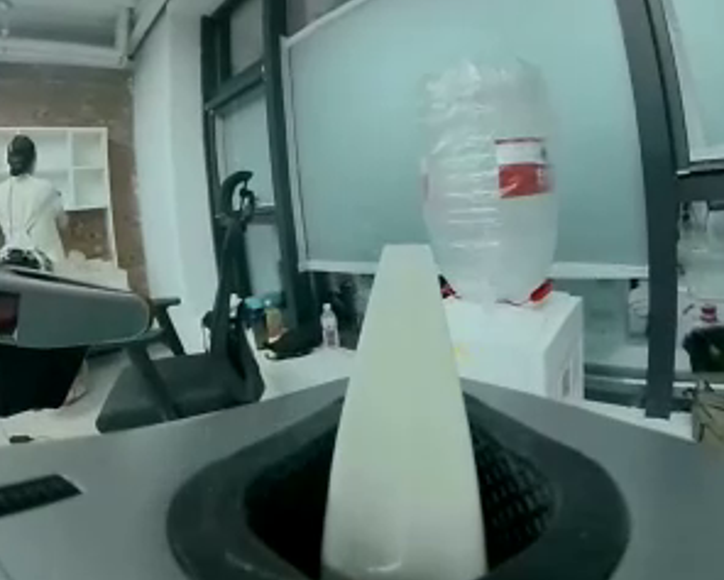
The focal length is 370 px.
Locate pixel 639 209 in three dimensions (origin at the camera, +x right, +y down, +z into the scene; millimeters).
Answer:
(788, -194, 862)

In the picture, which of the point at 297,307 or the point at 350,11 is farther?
the point at 297,307

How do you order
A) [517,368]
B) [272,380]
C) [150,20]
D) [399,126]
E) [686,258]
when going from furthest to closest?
[150,20] > [272,380] > [399,126] > [686,258] > [517,368]

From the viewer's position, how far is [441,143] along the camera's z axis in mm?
594

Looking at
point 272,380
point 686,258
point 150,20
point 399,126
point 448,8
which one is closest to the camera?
point 686,258

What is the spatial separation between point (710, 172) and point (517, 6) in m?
0.797

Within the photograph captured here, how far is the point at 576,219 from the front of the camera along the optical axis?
1011 mm

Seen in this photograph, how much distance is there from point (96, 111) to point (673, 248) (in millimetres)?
3985

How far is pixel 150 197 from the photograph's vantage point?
2768 millimetres

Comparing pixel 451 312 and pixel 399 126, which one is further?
pixel 399 126

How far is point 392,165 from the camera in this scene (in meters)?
1.452

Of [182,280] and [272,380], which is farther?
[182,280]

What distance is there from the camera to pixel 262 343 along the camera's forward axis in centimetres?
193.3

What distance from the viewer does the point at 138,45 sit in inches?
102.53

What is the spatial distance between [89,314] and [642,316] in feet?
4.220

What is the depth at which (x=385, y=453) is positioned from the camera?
0.071m

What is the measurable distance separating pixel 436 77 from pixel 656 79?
653 mm

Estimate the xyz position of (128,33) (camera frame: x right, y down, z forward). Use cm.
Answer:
(-211.0, -204.6, 244.0)

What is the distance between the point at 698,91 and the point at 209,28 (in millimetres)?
3023

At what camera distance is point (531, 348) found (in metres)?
0.561

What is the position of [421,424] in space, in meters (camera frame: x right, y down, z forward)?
(0.012, 0.028, 0.076)

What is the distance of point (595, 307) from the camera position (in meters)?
1.082

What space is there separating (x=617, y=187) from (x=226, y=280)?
1255mm
